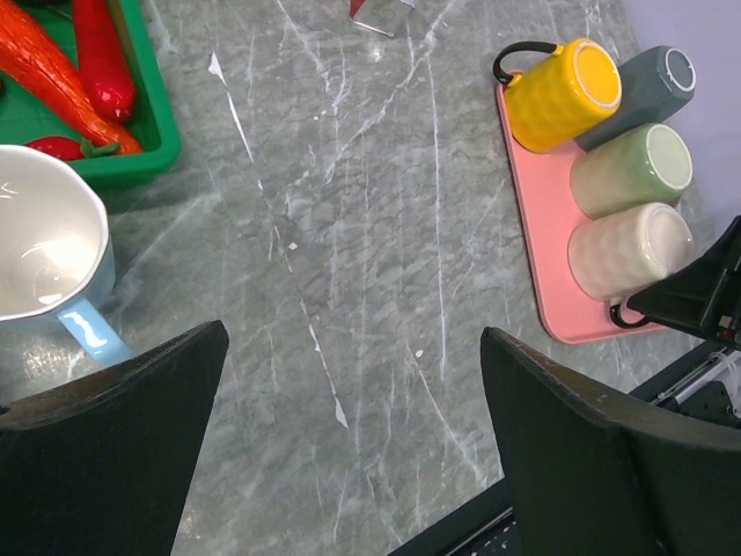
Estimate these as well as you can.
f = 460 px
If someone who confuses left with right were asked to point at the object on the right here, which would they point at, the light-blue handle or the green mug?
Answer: The light-blue handle.
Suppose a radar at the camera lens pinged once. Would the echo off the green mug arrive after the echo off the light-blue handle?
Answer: Yes.
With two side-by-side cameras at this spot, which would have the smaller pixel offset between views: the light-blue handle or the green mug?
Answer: The green mug.
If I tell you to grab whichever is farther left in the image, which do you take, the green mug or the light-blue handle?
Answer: The light-blue handle.
